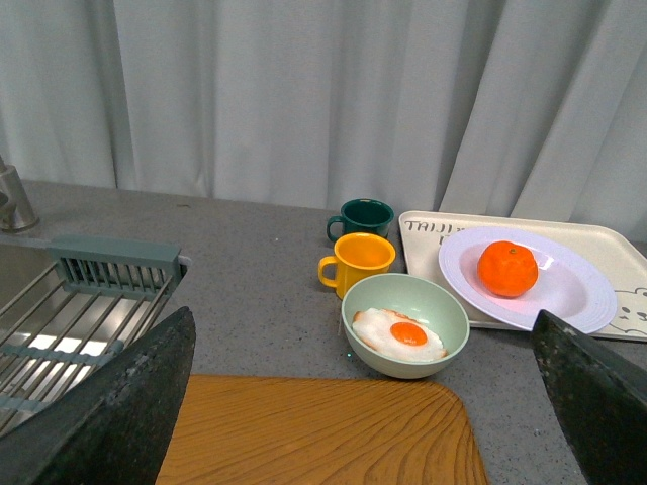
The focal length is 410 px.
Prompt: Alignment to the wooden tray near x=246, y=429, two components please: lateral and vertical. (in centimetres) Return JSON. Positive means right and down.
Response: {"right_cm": -7.8, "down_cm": 24.9}

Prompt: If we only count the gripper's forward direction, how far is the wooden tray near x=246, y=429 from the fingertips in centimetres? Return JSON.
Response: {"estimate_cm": 14.8}

